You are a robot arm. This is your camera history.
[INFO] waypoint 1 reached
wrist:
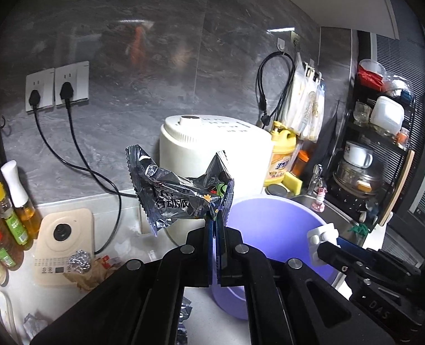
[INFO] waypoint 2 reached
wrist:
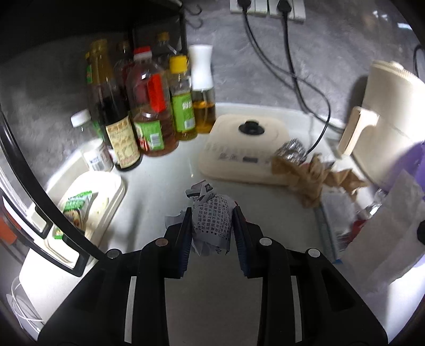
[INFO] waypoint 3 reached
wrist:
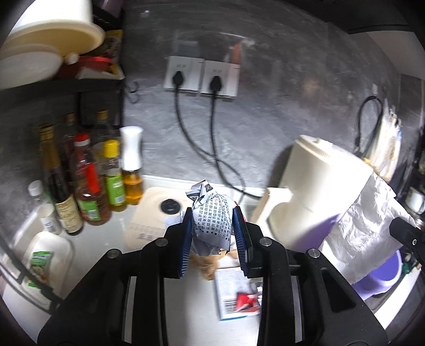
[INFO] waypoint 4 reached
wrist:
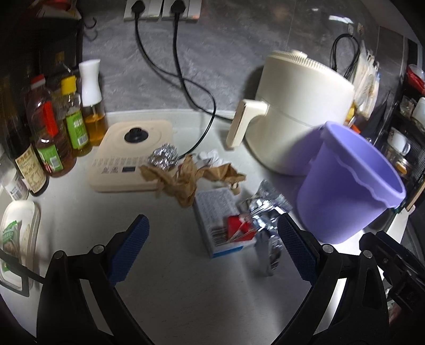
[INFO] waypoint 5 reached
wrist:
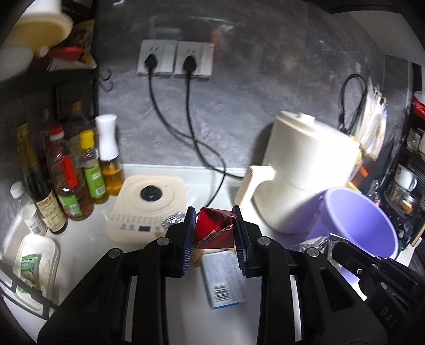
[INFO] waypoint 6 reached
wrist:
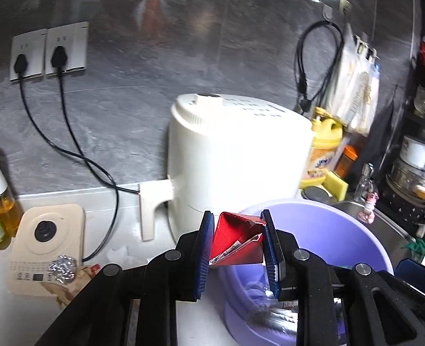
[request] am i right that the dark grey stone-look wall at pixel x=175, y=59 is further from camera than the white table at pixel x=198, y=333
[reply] Yes.
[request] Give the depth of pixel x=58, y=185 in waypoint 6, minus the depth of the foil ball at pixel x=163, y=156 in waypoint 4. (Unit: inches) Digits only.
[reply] 5.0
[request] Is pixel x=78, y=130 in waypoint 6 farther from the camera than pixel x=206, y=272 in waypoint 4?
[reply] Yes.
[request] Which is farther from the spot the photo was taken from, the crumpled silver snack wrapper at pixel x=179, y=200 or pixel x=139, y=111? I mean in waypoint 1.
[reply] pixel x=139, y=111
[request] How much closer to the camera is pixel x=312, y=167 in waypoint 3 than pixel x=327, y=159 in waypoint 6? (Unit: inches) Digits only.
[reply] 10.6
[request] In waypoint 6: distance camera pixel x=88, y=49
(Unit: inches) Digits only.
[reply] 10.6
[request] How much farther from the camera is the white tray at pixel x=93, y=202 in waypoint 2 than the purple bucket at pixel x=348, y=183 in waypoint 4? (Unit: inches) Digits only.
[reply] 2.2
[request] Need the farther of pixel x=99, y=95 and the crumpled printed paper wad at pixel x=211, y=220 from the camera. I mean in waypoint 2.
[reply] pixel x=99, y=95
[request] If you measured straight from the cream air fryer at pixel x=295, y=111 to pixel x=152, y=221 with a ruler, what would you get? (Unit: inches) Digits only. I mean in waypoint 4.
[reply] 12.0
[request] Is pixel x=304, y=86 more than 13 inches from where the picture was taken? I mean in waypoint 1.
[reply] Yes.
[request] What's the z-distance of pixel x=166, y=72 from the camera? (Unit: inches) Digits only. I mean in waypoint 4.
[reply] 12.8
